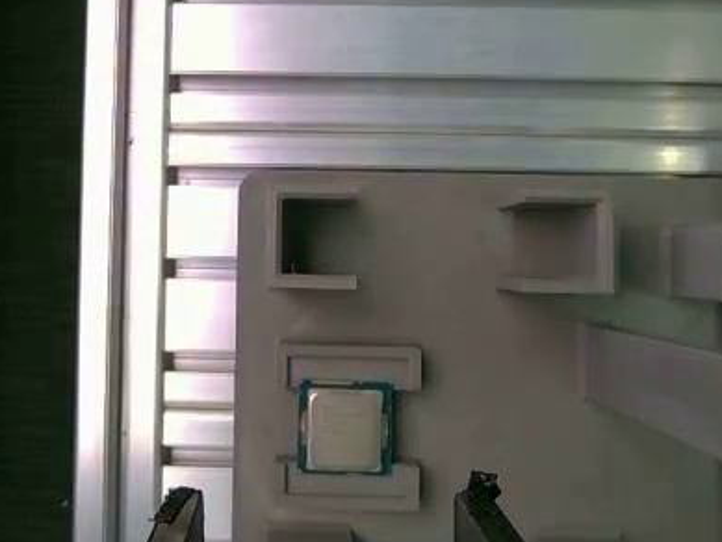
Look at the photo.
How far does the camera sit from the point at <103, 214>?
a: 1411 millimetres b: 307 millimetres c: 658 millimetres d: 3024 millimetres
b
Tell me the distance from the viewpoint to the grey moulded plastic tray near <437, 309>.
a: 961 millimetres b: 179 millimetres c: 549 millimetres d: 314 millimetres
d
Distance of the cpu near <344, 427> from the lens?
a: 297 millimetres b: 564 millimetres
a
Estimate how far from the lens the point at <609, 186> is.
a: 625 millimetres b: 164 millimetres c: 1221 millimetres d: 320 millimetres
d
